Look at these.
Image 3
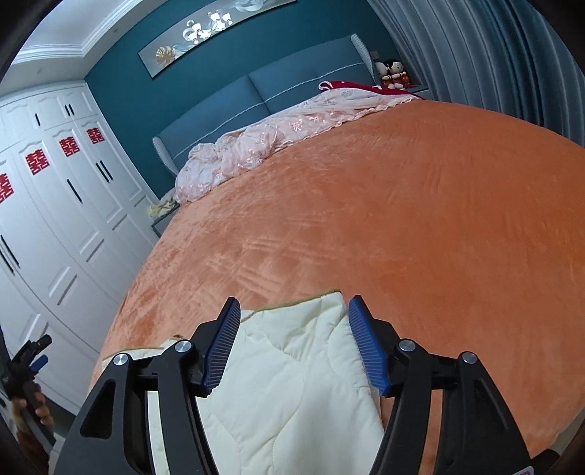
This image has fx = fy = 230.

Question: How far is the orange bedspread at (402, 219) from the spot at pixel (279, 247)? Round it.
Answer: about 0.26 meters

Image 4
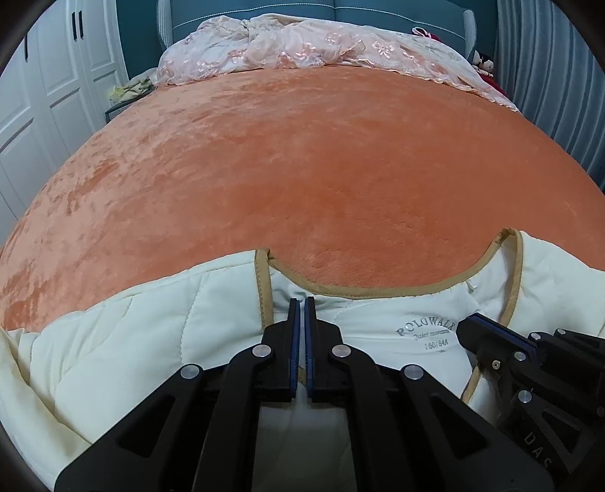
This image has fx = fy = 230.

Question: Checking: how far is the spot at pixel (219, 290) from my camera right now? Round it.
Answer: about 0.11 meters

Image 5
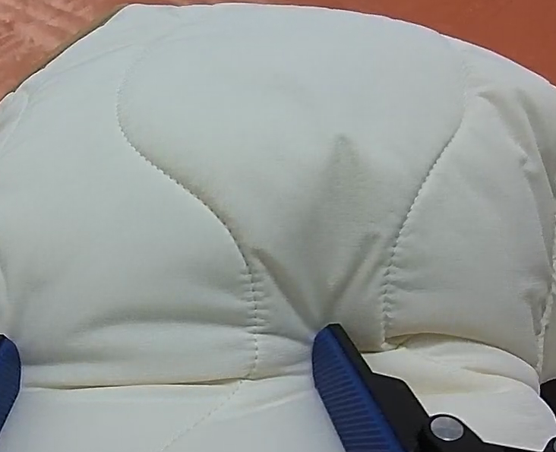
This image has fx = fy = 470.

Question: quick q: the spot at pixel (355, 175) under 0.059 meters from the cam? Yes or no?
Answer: no

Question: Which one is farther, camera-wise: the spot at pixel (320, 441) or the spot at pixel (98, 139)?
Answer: the spot at pixel (98, 139)

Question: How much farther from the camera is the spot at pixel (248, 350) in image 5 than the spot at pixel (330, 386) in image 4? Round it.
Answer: 0.05 meters

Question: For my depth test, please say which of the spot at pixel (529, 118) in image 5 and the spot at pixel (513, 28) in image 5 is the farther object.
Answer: the spot at pixel (513, 28) in image 5

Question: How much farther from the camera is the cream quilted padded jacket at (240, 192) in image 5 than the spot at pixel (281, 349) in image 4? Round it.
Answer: 0.03 meters

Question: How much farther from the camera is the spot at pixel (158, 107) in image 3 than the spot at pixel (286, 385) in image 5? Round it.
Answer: 1.37 meters

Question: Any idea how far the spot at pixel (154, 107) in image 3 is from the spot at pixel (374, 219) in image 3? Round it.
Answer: about 2.13 meters

